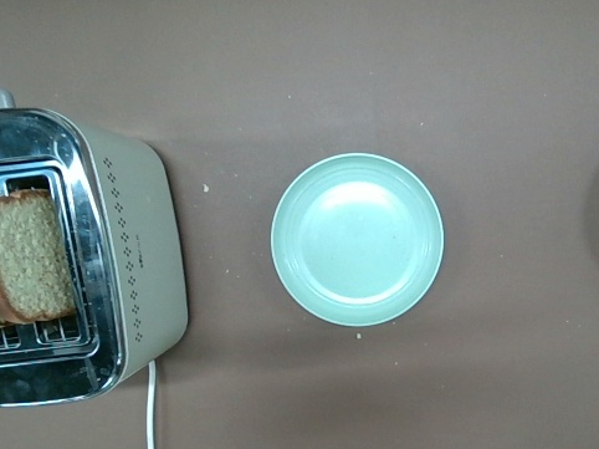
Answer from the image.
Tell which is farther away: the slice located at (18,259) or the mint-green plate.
The mint-green plate.
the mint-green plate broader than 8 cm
Yes.
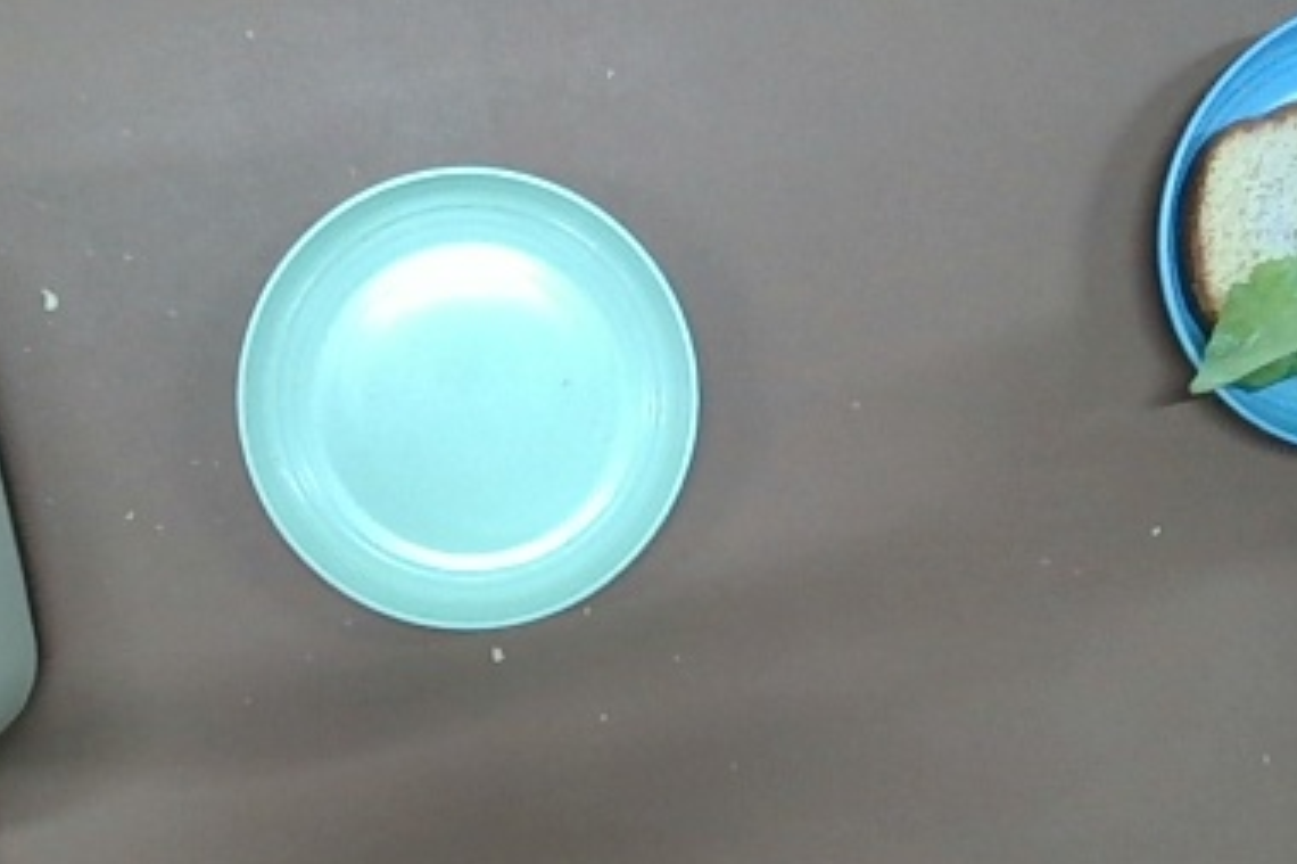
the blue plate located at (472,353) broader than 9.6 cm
Yes.
